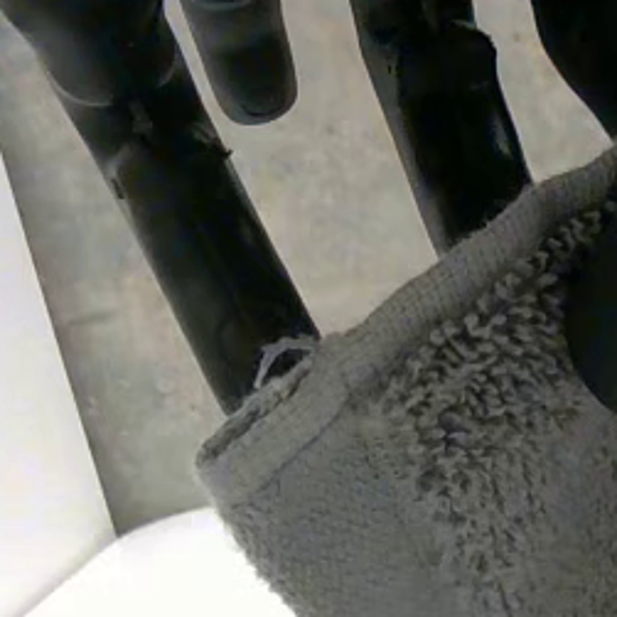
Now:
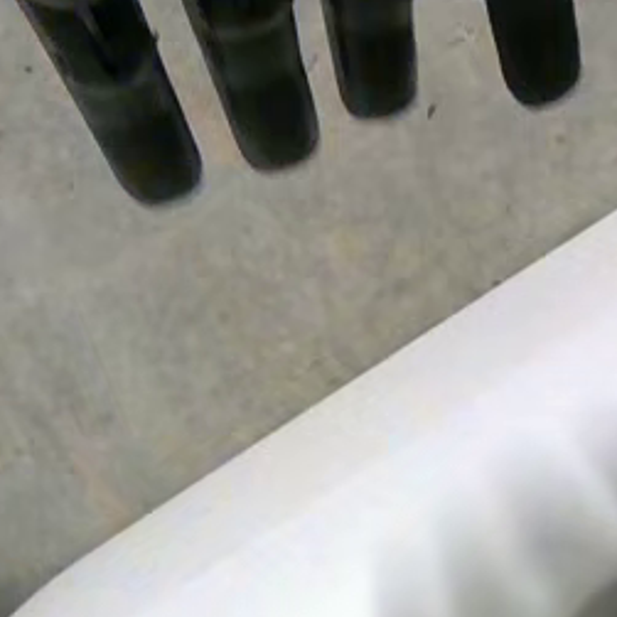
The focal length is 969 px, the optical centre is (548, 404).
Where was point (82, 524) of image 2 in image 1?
[216, 477]
